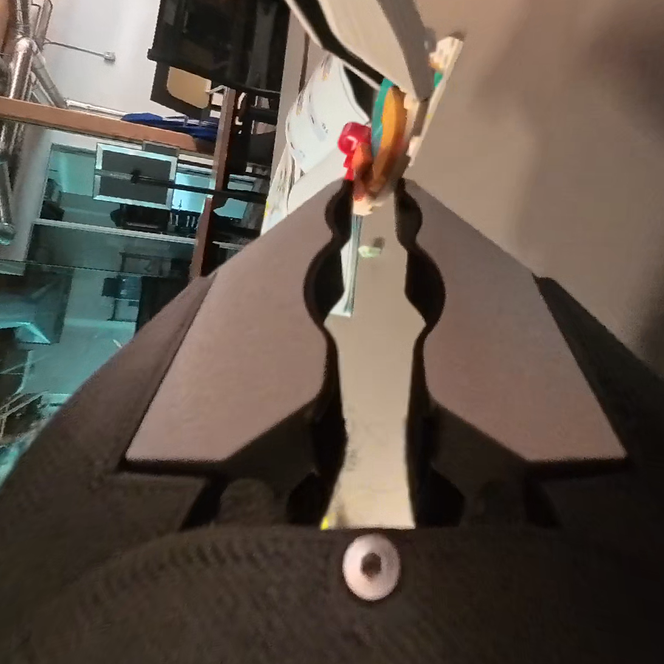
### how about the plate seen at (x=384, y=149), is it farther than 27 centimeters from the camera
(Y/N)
N

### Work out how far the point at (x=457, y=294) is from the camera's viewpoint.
9.0 centimeters

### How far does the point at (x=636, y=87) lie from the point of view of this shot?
10.8 centimeters

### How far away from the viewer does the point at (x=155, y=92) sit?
238.2 centimeters

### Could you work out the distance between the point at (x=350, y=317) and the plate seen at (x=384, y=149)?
18.6 centimeters

